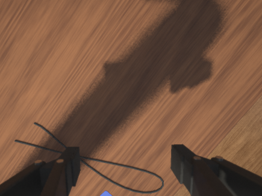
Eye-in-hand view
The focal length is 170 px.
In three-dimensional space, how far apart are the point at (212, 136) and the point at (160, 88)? 5.0 inches
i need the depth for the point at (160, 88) 11.6 inches
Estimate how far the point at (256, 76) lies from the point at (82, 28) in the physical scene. 11.6 inches
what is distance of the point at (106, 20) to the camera 10.6 inches
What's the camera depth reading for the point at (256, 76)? 12.2 inches
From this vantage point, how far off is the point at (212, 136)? 12.4 inches
